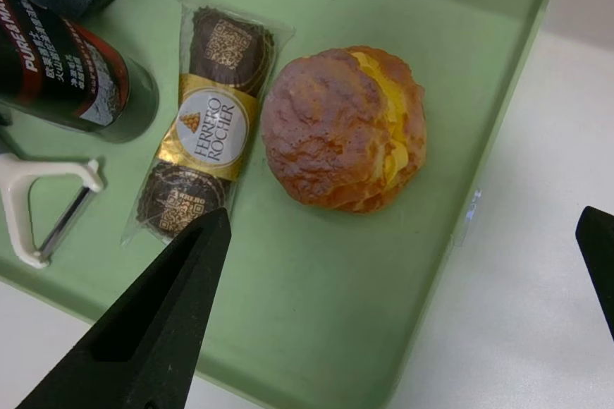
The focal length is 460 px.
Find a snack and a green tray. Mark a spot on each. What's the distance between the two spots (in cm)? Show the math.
Snack: at (345, 128), depth ≈ 18.3 cm
Green tray: at (328, 278), depth ≈ 23.8 cm
Gap across the image ≈ 6.5 cm
Depth gap = 23.8 - 18.3 = 5.5 cm
Distance = sqrt(gap across the image^2 + depth gap^2) = sqrt(6.5^2 + 5.5^2) = 8.5 cm
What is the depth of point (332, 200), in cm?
19.9
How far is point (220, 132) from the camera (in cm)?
21.8
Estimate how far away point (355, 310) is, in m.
0.235
